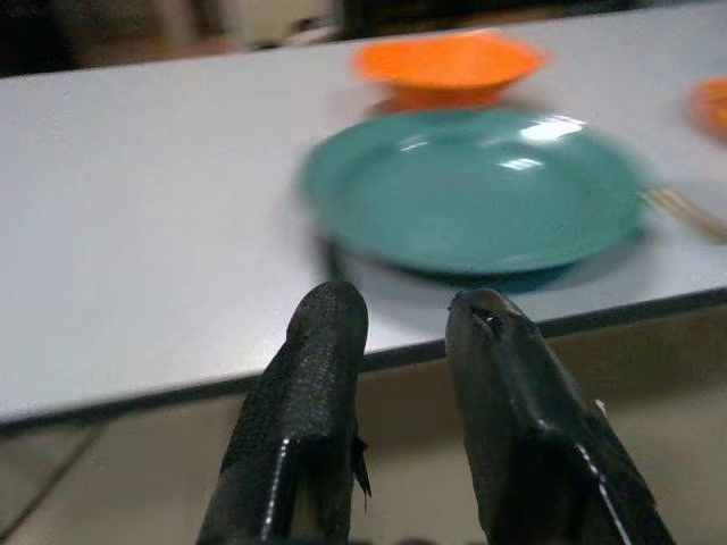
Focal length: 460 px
Of the two, the spot at (195, 320) and the teal plate at (477, 193), which one is farther back?
the teal plate at (477, 193)
How far from the camera would you say the spot at (94, 325) is?
270 millimeters
What's the 3D distance the teal plate at (477, 193) to the spot at (683, 219)?
137 millimeters
